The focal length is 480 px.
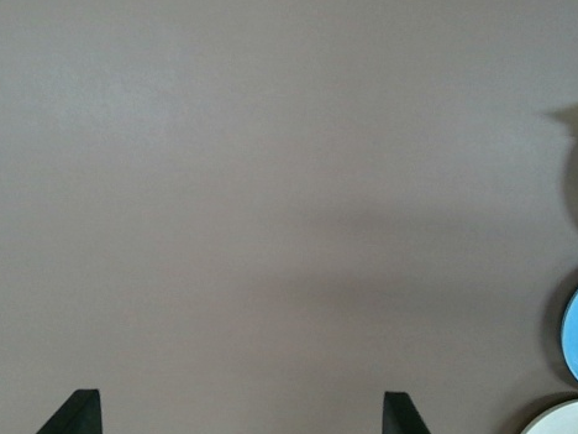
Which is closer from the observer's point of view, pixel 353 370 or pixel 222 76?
pixel 222 76

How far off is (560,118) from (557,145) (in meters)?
0.03

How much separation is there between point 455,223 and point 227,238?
292 millimetres

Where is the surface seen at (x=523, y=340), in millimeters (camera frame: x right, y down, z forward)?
(316, 167, 648)

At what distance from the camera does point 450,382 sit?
650 millimetres

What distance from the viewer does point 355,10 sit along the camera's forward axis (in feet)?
1.90

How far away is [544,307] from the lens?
642 millimetres

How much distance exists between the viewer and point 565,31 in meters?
0.60

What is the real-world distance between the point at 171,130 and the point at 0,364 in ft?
1.27

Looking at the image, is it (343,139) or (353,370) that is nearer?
(343,139)

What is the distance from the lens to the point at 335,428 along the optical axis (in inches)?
25.64

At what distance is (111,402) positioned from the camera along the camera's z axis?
630 millimetres

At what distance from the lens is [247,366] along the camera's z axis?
0.63 meters

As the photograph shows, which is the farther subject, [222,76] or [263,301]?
[263,301]

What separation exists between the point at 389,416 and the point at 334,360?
51.7cm

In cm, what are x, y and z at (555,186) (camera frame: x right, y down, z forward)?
(33.9, -3.9, 62.2)

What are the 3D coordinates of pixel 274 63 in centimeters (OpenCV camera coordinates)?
(-1.8, -18.4, 58.3)

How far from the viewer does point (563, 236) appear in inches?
24.85

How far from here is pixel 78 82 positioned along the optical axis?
0.57 metres

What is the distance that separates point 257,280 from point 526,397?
408mm

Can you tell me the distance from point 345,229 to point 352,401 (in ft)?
0.78
